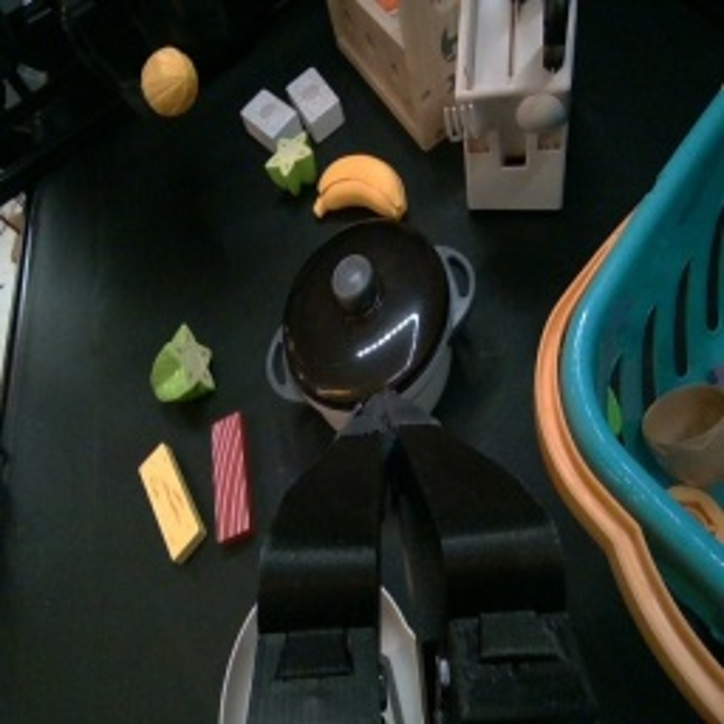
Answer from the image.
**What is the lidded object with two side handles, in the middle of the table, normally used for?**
Cooking food

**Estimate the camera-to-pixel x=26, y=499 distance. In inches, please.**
The camera is 16.4 inches from pixel x=26, y=499.

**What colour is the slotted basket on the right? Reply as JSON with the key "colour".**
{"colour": "teal"}

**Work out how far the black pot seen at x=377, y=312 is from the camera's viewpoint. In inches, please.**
The black pot seen at x=377, y=312 sits about 11.4 inches away.

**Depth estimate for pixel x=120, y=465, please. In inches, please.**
15.7 inches.

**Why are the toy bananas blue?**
They aren't blue; they're yellow-orange.

